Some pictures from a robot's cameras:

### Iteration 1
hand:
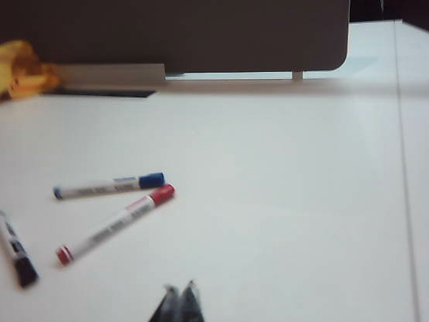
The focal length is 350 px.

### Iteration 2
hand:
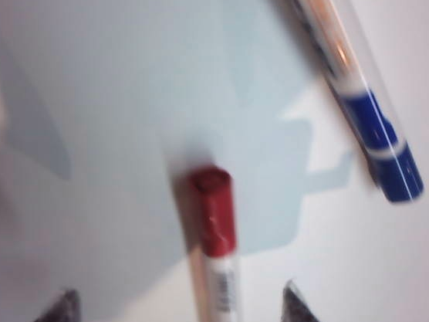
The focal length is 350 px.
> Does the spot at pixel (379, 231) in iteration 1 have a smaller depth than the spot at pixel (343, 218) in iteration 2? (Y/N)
N.
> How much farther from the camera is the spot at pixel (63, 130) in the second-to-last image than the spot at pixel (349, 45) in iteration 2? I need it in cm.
57.6 centimeters.

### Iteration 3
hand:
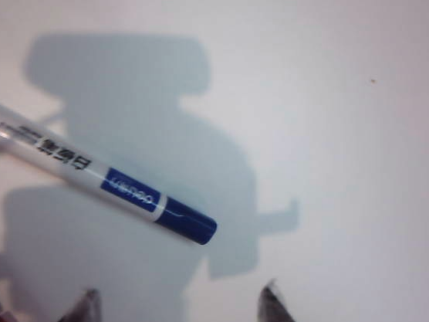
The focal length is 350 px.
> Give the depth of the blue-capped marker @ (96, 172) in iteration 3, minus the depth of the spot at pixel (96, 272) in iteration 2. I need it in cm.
2.1 centimeters.
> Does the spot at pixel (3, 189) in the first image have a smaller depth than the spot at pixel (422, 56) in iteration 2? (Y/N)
N.
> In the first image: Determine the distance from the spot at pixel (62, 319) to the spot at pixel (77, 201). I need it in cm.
18.2 centimeters.
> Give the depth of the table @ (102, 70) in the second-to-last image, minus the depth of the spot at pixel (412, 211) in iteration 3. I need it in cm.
-15.7 centimeters.
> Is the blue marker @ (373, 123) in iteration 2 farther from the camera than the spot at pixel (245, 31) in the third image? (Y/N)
N.
